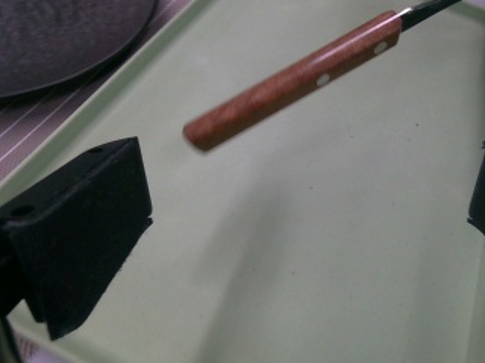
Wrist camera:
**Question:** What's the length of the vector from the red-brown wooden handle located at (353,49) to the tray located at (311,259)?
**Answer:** 4.4 inches

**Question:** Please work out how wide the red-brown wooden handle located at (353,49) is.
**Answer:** 0.5 inches

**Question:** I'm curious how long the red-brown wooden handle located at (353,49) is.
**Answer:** 3.8 inches

